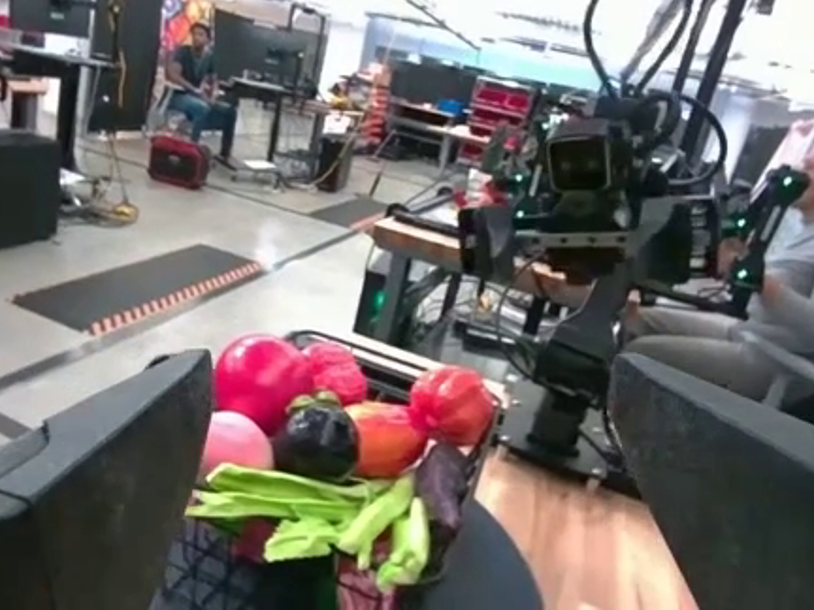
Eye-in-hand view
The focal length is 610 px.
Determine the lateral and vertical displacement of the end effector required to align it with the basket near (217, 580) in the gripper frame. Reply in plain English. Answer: You'd move 0.127 metres left and 0.322 metres down.
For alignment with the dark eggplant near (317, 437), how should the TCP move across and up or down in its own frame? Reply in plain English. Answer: Translate 0.047 metres left and 0.196 metres down.
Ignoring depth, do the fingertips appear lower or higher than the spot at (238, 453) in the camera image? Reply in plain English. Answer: The fingertips are higher in the camera image.
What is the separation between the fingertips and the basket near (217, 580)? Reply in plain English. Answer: That's about 0.433 metres.
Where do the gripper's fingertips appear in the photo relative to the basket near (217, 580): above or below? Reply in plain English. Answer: In the photo, the gripper's fingertips are above the basket near (217, 580).
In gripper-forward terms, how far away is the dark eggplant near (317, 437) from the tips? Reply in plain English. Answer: About 0.265 metres along the axis.
